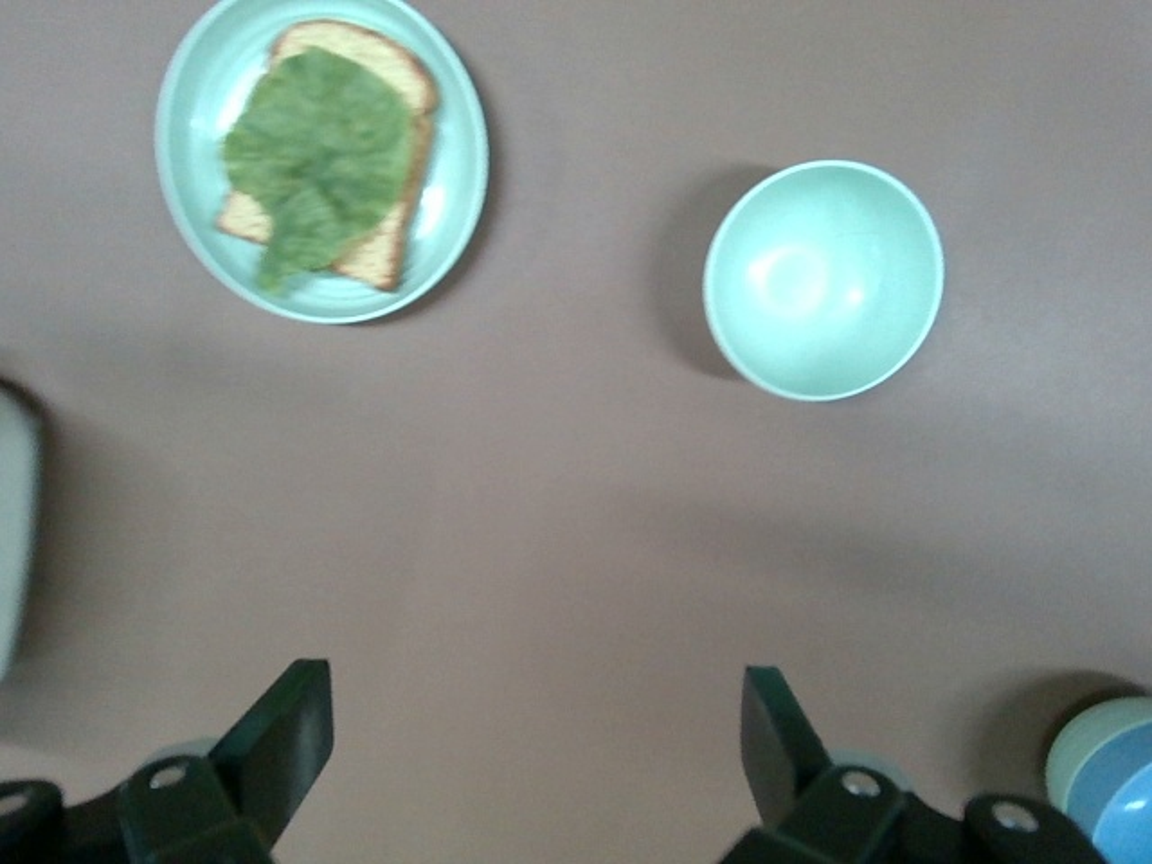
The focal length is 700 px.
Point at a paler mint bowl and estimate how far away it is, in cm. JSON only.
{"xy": [823, 281], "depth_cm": 44.0}
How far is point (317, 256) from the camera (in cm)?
41.6
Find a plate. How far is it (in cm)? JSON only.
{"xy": [179, 125], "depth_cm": 41.8}
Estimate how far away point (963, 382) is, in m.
0.46
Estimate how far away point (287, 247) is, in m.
0.42
